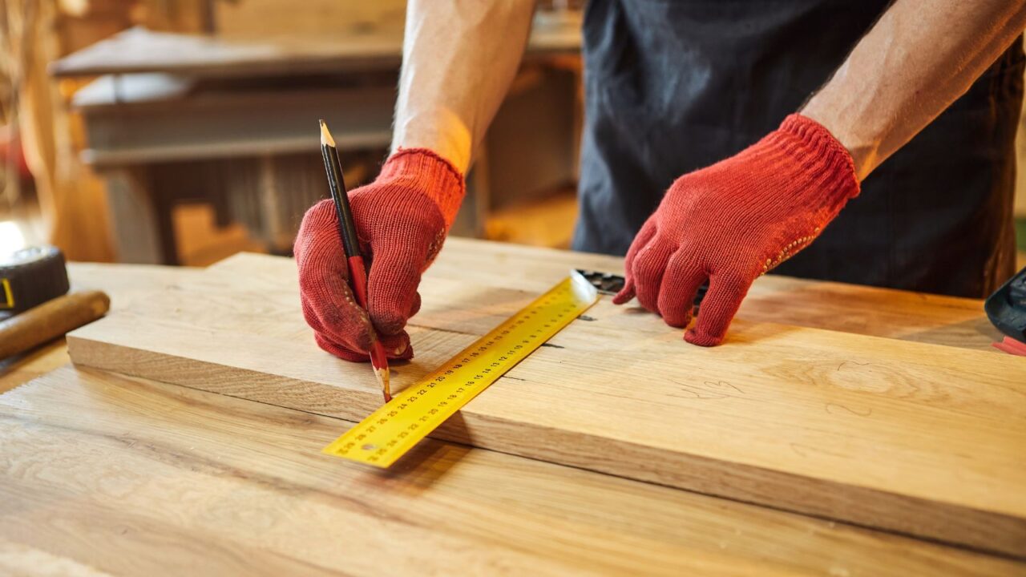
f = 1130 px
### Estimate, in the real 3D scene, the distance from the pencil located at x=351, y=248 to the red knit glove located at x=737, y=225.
~23.2 cm

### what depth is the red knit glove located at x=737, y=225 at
~68.2 cm

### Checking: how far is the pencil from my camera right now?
~65.6 cm

